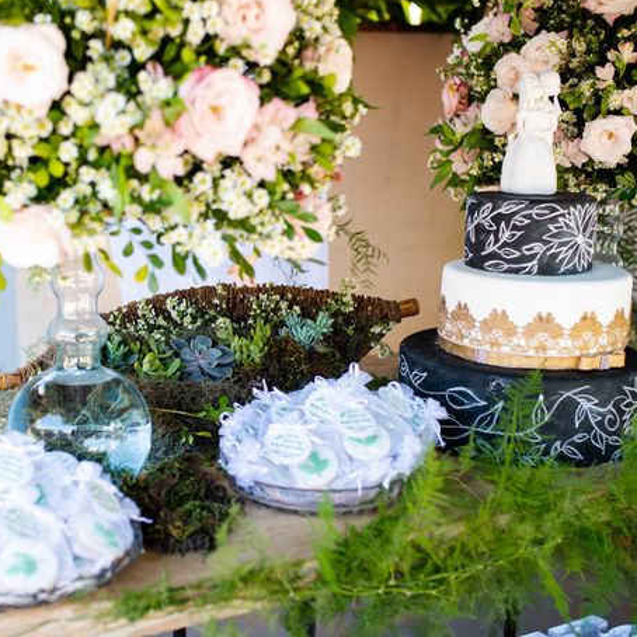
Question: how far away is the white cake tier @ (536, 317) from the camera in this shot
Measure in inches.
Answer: The white cake tier @ (536, 317) sits about 62.3in away.

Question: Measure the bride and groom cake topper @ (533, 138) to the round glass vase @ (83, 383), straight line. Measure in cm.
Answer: Straight line: 58.1cm.

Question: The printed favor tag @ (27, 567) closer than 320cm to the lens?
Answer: yes

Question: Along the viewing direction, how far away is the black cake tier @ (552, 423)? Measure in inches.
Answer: That's 61.7in.

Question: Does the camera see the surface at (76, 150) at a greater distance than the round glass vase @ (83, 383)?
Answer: no

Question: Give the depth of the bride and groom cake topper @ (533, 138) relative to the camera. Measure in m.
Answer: Close to 1.632m.

